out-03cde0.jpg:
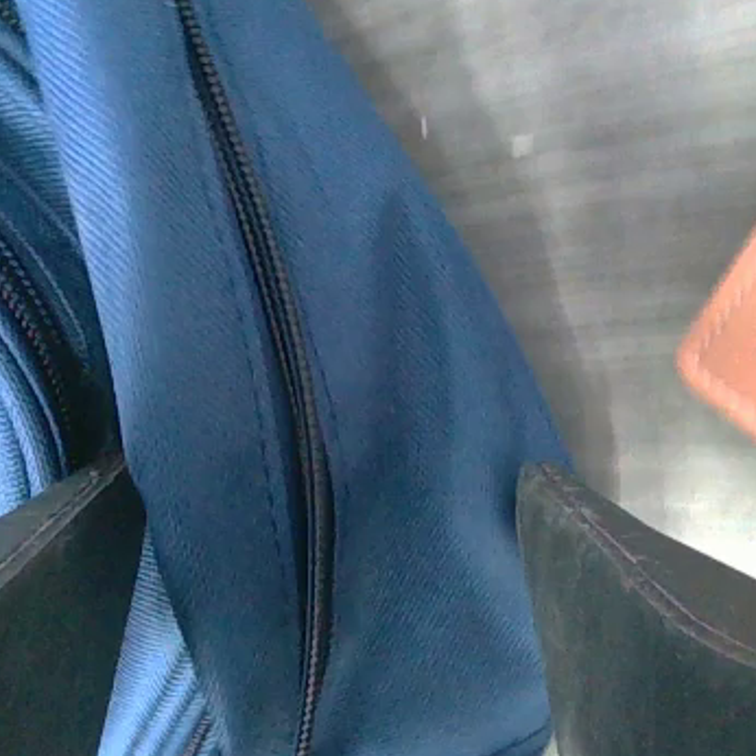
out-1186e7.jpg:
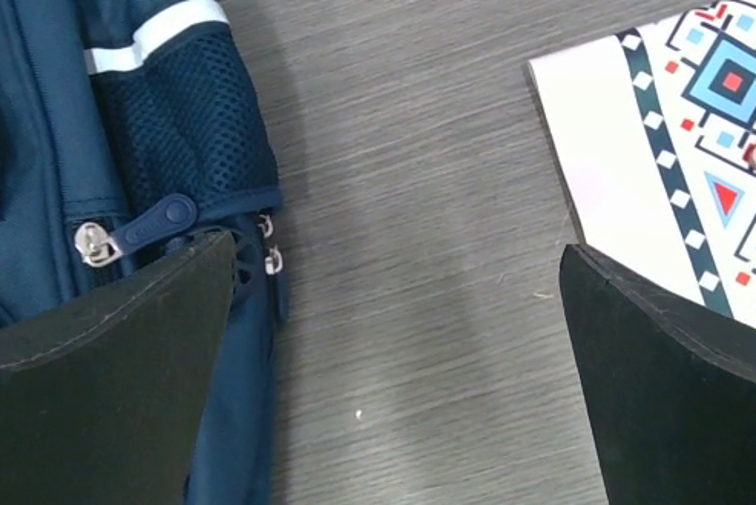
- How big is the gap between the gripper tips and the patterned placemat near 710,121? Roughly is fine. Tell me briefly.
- Roughly 7 inches.
